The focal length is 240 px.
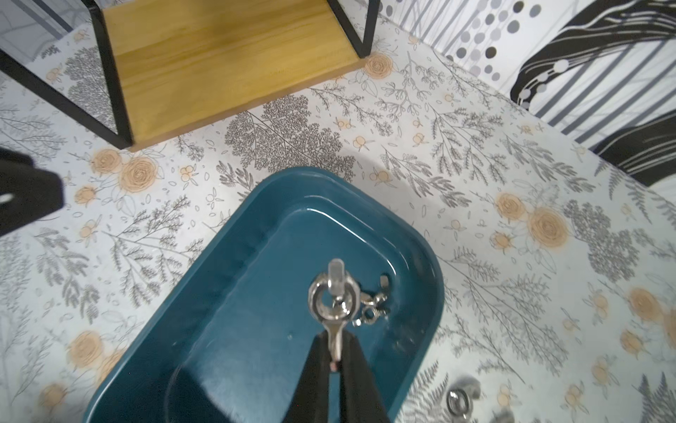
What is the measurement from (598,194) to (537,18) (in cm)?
18.5

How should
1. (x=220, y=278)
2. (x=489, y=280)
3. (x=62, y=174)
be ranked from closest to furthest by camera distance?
(x=220, y=278)
(x=489, y=280)
(x=62, y=174)

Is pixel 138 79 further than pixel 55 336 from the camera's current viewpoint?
Yes

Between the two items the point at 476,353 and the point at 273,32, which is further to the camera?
the point at 273,32

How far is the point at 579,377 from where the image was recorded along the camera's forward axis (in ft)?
0.698

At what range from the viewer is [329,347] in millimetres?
93

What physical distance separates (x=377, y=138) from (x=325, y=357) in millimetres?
235

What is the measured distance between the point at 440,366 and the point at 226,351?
0.632 ft

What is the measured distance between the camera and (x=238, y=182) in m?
0.257

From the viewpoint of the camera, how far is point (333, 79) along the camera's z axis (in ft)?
0.958

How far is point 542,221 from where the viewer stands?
249 mm

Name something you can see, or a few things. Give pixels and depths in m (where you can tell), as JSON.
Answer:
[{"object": "storage box", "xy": [234, 329], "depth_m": 0.217}, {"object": "wing nut", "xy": [331, 299]}]

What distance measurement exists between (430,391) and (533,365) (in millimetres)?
98

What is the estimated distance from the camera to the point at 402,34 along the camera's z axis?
12.25 inches

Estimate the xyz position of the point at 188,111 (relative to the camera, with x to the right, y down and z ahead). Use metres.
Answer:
(-0.164, -0.104, 0.266)

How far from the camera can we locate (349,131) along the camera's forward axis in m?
0.274

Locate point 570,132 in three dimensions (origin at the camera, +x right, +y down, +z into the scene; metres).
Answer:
(0.290, -0.091, 0.291)

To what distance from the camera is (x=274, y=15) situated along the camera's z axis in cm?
30.3
